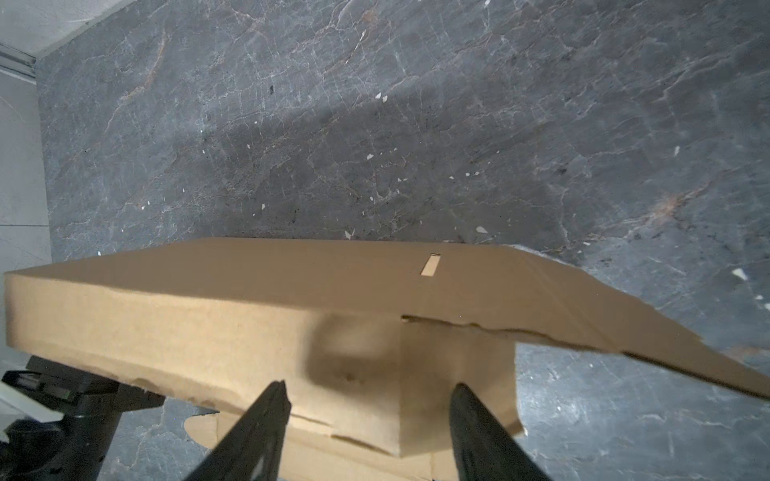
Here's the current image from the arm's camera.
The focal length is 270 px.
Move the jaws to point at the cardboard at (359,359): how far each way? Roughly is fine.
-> Left by 0 centimeters, then up by 1 centimeter.
